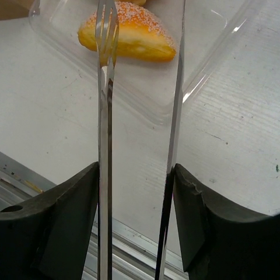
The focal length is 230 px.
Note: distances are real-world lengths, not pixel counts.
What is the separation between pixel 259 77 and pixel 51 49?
0.274 m

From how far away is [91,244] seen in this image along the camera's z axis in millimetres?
319

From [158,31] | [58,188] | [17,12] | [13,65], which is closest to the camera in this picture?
[58,188]

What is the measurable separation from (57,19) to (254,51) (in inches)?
10.23

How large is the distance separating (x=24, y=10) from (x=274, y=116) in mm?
346

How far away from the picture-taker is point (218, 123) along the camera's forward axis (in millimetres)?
268

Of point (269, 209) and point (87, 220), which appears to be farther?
point (269, 209)

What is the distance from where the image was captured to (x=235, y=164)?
264 mm

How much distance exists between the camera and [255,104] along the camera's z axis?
0.839 feet

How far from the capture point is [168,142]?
285 mm

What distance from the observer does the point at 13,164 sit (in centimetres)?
35.3

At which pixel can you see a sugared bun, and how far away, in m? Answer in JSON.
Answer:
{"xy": [134, 38], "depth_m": 0.233}

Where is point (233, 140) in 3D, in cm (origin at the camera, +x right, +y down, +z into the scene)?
(10.9, 0.1, 26.4)

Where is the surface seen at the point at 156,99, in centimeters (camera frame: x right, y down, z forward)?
(2.0, -5.1, 28.7)

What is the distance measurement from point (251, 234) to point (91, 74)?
298mm

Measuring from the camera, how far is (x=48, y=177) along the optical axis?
33.5 centimetres

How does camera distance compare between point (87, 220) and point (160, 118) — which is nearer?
point (87, 220)

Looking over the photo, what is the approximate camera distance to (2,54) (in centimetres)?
34.7
